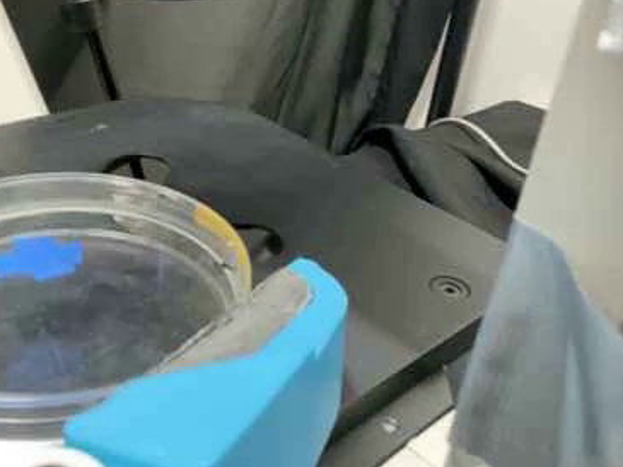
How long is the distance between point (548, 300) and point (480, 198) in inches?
24.73

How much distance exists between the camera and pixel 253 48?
3.485 feet

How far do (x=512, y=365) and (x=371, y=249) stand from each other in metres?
0.120

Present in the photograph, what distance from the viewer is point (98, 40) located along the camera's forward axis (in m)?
0.631

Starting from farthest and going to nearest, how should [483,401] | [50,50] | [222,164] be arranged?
[50,50] > [222,164] > [483,401]

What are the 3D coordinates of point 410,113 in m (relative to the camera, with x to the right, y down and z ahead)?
(0.161, -0.196, 1.207)

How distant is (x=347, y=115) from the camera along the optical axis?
120.2 centimetres

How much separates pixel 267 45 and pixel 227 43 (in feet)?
0.210

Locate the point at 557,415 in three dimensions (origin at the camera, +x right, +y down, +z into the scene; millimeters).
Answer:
(41, 30, 127)

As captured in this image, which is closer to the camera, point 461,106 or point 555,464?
point 555,464

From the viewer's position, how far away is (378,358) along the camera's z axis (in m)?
0.203

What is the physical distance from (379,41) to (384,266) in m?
0.953

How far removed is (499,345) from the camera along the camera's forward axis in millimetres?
133

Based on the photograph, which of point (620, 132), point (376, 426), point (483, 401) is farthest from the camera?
point (376, 426)

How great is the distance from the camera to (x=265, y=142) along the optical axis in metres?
0.308

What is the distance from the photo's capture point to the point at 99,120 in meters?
0.309

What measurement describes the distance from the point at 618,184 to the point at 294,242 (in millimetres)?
149

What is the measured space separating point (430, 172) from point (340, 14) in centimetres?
42.7

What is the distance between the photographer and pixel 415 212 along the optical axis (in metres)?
0.274

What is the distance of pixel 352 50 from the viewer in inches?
44.79

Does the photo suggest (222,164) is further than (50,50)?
No

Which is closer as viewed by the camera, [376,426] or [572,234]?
[572,234]

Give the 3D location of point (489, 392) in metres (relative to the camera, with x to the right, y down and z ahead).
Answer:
(0.032, 0.029, 0.138)
